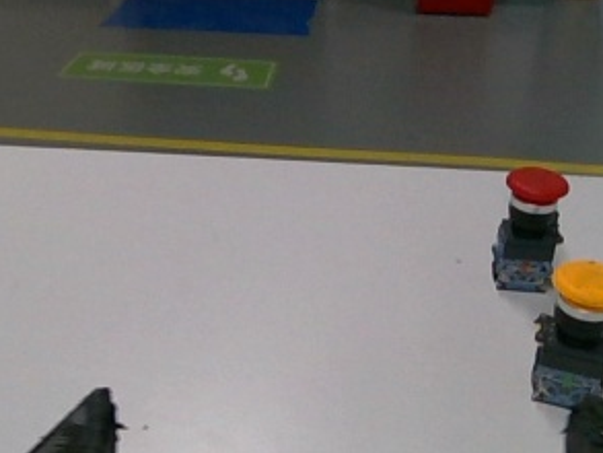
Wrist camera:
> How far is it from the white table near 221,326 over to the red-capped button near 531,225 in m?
approx. 0.199m
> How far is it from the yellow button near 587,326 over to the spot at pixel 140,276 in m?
approx. 0.275m
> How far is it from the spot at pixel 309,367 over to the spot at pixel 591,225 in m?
approx. 0.266m
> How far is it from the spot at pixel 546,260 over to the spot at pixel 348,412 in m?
approx. 0.173m
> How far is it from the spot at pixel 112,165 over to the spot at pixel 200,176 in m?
approx. 0.075m
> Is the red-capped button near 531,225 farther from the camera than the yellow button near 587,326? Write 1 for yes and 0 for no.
1
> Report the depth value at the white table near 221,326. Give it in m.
approx. 0.490m
